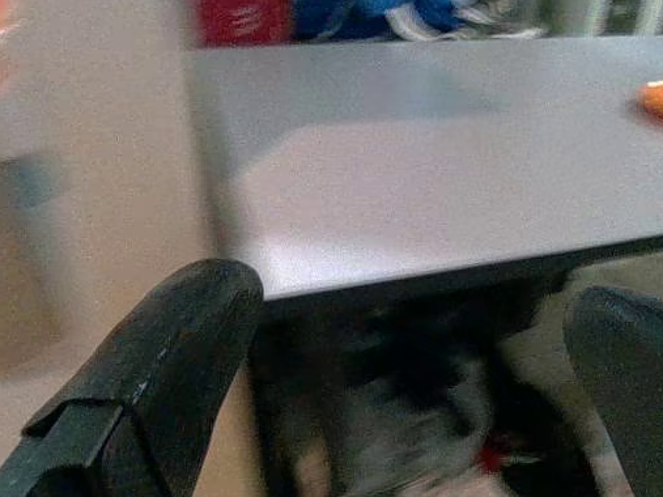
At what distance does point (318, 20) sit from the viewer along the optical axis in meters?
1.03

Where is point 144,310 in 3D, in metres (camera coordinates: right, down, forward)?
(-0.027, 0.009, 0.079)

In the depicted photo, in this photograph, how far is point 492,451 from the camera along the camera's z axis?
84.9 cm

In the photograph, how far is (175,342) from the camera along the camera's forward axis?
0.07 meters

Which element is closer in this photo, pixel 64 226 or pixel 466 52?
pixel 64 226

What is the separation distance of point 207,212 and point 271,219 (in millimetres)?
56

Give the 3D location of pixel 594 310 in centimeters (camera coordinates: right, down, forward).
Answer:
(4.6, 1.1, 9.0)

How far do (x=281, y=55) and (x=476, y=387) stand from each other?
0.66m

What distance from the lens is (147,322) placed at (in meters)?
0.08

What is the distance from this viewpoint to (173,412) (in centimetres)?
7.2

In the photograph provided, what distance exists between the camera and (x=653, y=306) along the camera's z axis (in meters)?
0.08

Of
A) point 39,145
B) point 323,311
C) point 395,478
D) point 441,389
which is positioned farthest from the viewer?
point 441,389

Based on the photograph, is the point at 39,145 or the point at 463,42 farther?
the point at 463,42

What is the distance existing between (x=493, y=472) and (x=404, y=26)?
82.6cm

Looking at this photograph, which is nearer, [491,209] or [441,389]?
[491,209]

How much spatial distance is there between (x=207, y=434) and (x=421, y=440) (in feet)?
2.44

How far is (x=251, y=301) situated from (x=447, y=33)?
110.1 centimetres

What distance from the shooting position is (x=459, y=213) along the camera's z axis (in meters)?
0.37

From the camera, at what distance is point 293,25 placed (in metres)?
1.04

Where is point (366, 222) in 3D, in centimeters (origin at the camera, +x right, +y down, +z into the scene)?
(2.4, -1.7, 36.4)

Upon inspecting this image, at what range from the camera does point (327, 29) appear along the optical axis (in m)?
1.04

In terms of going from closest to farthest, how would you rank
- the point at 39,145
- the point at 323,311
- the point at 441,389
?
the point at 323,311
the point at 39,145
the point at 441,389
